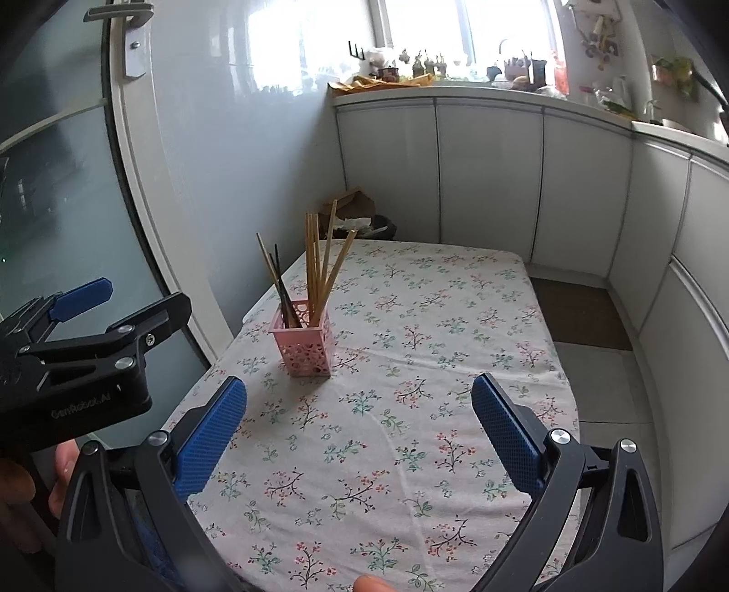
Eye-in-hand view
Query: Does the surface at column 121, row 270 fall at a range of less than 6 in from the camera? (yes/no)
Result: no
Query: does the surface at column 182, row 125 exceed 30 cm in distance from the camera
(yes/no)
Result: yes
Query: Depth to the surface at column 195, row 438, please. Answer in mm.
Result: 72
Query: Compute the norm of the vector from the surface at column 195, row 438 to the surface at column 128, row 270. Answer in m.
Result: 0.392
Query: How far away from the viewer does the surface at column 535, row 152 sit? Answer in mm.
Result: 753
